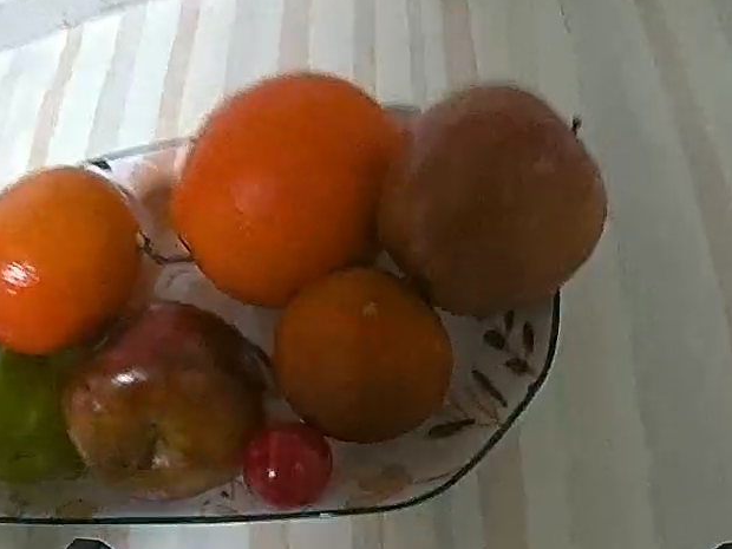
The plate located at (508,393) is where the small tomato located at (286,464) has to end up. Which way does it move, left or right?
[a] right
[b] left
Answer: a
is the small tomato located at (286,464) narrow enough for a gripper opening of 49 millimeters?
[a] Yes
[b] No
Answer: a
